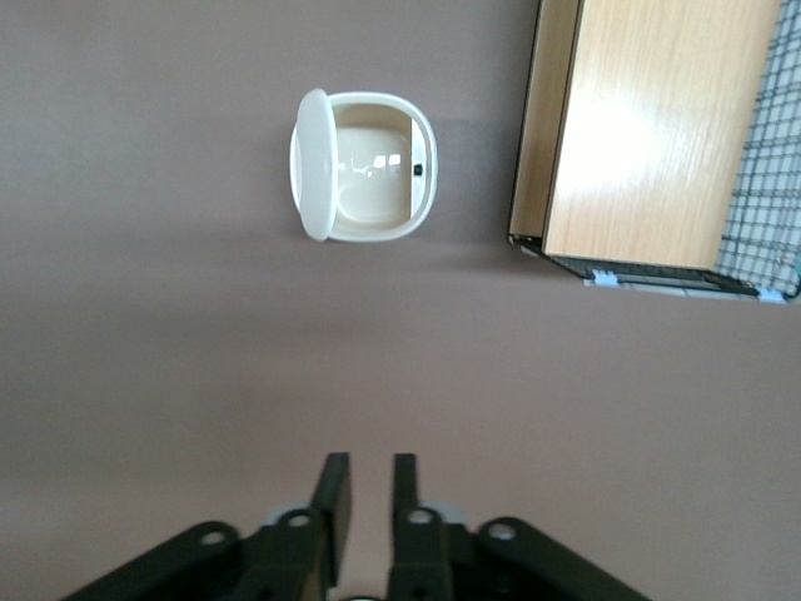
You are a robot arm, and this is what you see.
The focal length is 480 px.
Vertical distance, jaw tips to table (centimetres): 45
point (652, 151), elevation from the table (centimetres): 18
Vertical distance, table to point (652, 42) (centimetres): 18
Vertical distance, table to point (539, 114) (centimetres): 3
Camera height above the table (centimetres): 59
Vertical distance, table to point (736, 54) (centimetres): 18
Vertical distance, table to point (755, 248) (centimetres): 22
